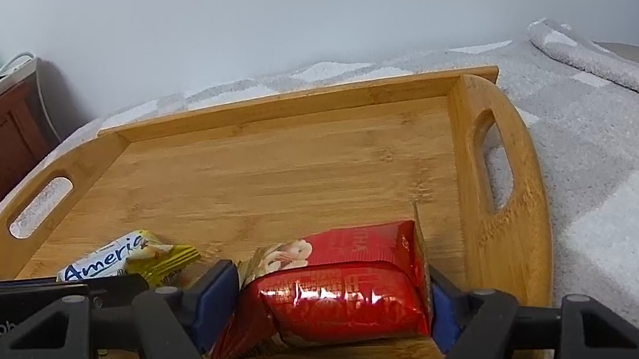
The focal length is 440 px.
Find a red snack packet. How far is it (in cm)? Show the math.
Location: (353, 282)
Opposite edges: (237, 302), (427, 276)
Size in pixels = √((427 − 237)² + (302 − 276)²) = 192 px
Real size ≈ 5.9 cm
Distance from the camera = focal length × real size ÷ size in pixels = 440 × 5.9 ÷ 192 = 13.5 cm
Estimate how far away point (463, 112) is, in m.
0.27
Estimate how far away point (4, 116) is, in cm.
52.0
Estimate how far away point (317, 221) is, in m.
0.23
